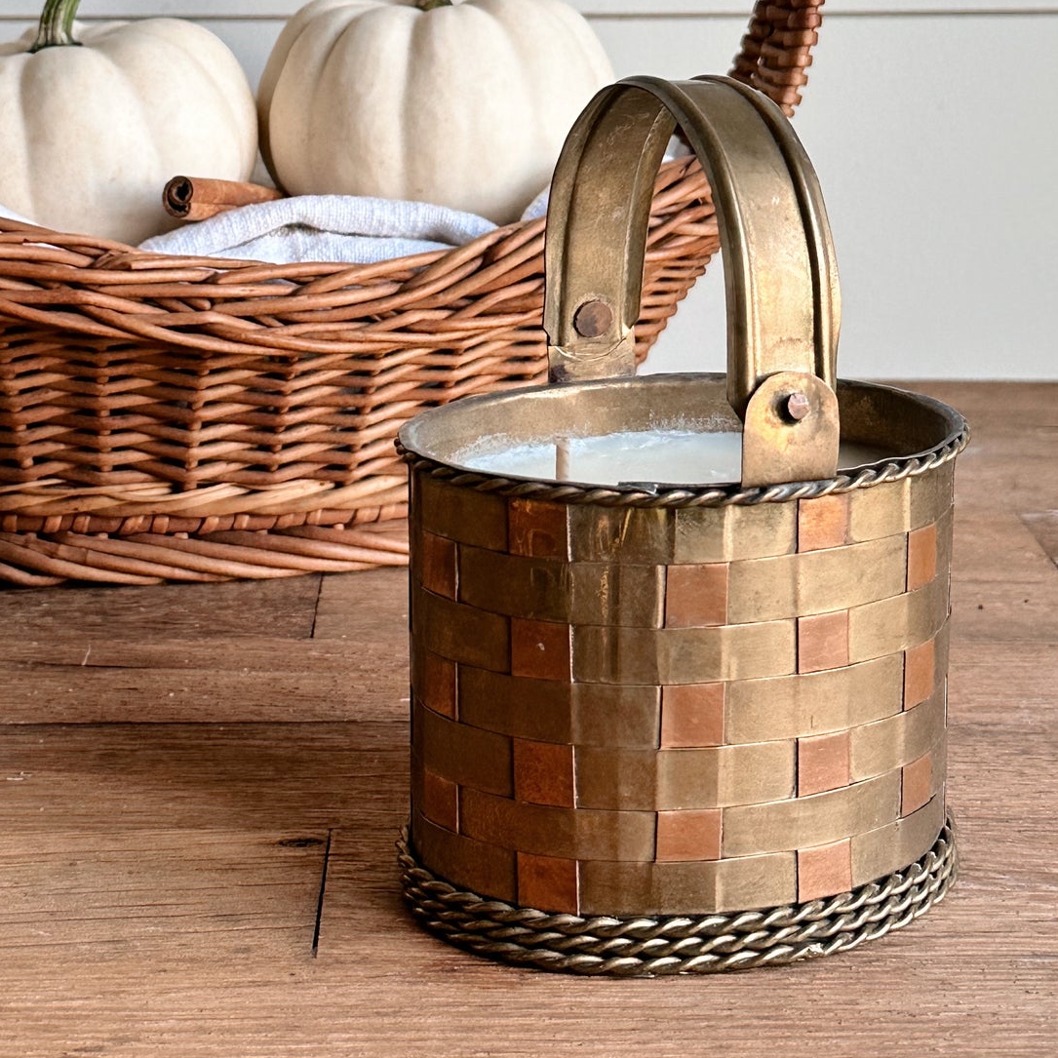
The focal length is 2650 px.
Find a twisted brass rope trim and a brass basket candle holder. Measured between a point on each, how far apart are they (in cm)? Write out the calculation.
Twisted brass rope trim: at (690, 494), depth ≈ 43.2 cm
Brass basket candle holder: at (678, 605), depth ≈ 43.6 cm
Difference in the image plane ≈ 1.9 cm
Depth difference = 43.6 - 43.2 = 0.4 cm
Distance = sqrt(difference in the image plane^2 + depth difference^2) = sqrt(1.9^2 + 0.4^2) = 1.9 cm
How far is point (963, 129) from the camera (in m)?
0.90
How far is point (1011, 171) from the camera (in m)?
0.90
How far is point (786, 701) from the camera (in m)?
0.44
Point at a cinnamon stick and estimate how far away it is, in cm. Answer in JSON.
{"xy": [210, 197], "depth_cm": 64.3}
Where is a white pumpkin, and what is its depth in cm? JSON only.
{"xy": [424, 85], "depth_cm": 67.7}
